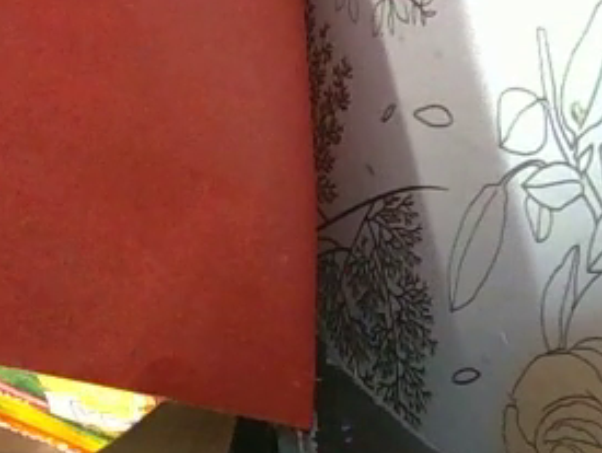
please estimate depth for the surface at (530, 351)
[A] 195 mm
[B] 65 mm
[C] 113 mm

C

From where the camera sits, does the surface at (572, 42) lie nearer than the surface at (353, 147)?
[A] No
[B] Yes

B

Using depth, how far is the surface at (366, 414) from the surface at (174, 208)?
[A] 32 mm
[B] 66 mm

A

